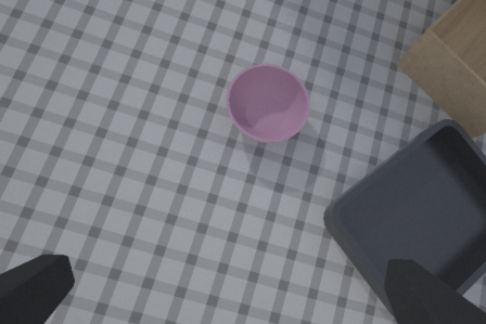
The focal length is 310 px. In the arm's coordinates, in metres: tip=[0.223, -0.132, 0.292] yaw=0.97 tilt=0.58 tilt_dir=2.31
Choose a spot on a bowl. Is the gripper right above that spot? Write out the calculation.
Bowl: at (267, 103)
Where the gripper would land: (229, 253)
Offset right in the picture ≈ 0.036 m
Offset up in the picture ≈ 0.167 m
Picture right, in the arm's axes = (cos(yaw), sin(yaw)) = (cos(0.97), sin(0.97)) = (0.565, 0.825)
Picture up, in the arm's axes = (-sin(yaw), cos(yaw)) = (-0.825, 0.565)
Move = offset right × picture right + offset up × picture up = 0.036 × (0.565, 0.825) + 0.167 × (-0.825, 0.565) = (-0.117, 0.124) m
New position = tip + move = (0.223, -0.132) + (-0.117, 0.124) = (0.106, -0.008) m
Length of the move = √((-0.117)² + 0.124²) = 0.170 m
Lined up (within 0.02 m)? 0.170 ≥ 0.02, so no
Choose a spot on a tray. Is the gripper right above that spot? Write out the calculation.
Tray: at (430, 211)
Where the gripper would land: (229, 253)
Offset right in the picture ≈ 0.227 m
Offset up in the picture ≈ 0.050 m
Picture right, in the arm's axes = (cos(yaw), sin(yaw)) = (cos(0.97), sin(0.97)) = (0.565, 0.825)
Picture up, in the arm's axes = (-sin(yaw), cos(yaw)) = (-0.825, 0.565)
Move = offset right × picture right + offset up × picture up = 0.227 × (0.565, 0.825) + 0.050 × (-0.825, 0.565) = (0.087, 0.216) m
New position = tip + move = (0.223, -0.132) + (0.087, 0.216) = (0.310, 0.084) m
Length of the move = √(0.087² + 0.216²) = 0.233 m
Lined up (within 0.02 m)? 0.233 ≥ 0.02, so no
